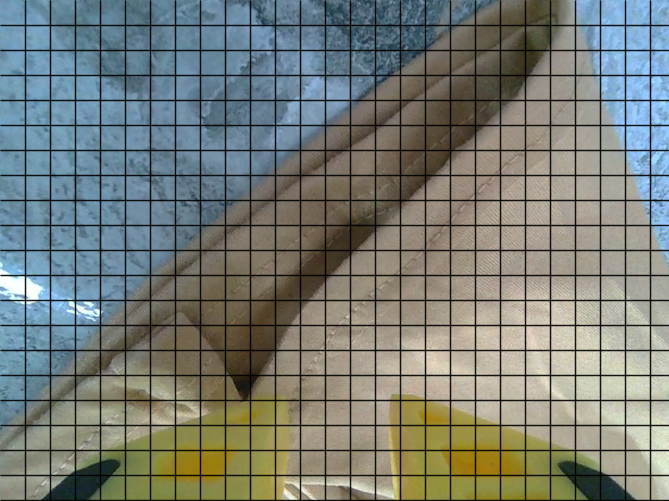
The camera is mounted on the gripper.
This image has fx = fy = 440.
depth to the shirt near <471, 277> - 10 centimeters
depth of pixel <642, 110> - 11 centimeters
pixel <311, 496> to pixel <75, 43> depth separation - 4 centimeters
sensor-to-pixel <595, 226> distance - 11 centimeters
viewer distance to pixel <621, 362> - 13 centimeters
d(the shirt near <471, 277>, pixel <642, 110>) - 6 centimeters
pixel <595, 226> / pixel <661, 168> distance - 3 centimeters
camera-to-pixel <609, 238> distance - 11 centimeters
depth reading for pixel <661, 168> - 12 centimeters
